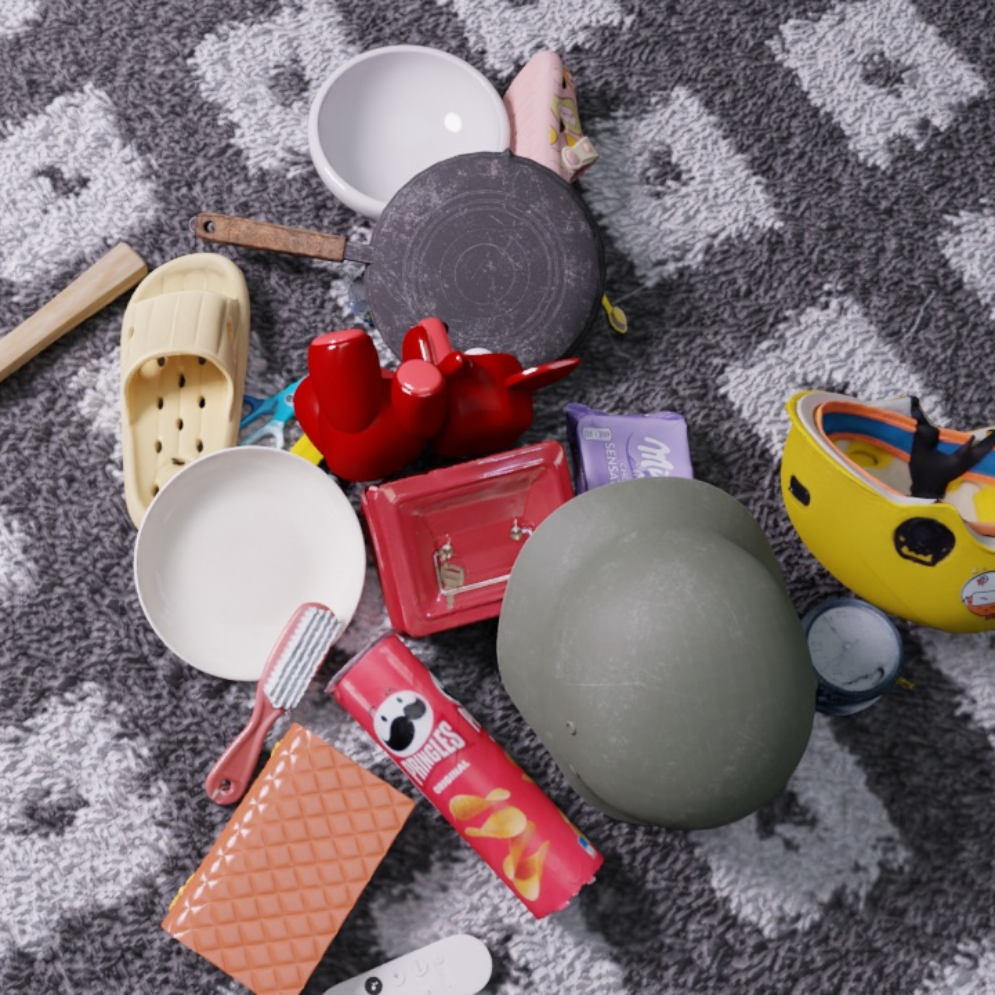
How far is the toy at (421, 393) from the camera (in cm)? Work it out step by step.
Edges: (292, 404), (578, 363)
True span across the line of sight ≈ 22.6 cm
Apparent span = √((578 - 292)² + (404 - 363)²) = 289 px
Focal length ≈ 1270 px
Distance from the camera = focal length · true span / apparent span = 1270 · 22.6 / 289 = 99.3 cm
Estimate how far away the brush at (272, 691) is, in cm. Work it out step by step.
Edges: (327, 607), (212, 800)
True span across the line of sight ≈ 17.1 cm
Apparent span = √((327 - 212)² + (800 - 607)²) = 225 px
Distance from the camera = focal length · true span / apparent span = 1270 · 17.1 / 225 = 96.5 cm
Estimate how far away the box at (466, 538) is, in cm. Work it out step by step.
Edges: (372, 548), (573, 495)
True span across the line of sight ≈ 16.4 cm
Apparent span = √((573 - 372)² + (548 - 495)²) = 208 px
Distance from the camera = focal length · true span / apparent span = 1270 · 16.4 / 208 = 100.1 cm
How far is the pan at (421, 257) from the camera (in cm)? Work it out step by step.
Edges: (205, 241), (543, 165)
True span across the line of sight ≈ 28.9 cm
Apparent span = √((543 - 205)² + (241 - 165)²) = 346 px
Distance from the camera = focal length · true span / apparent span = 1270 · 28.9 / 346 = 106.1 cm
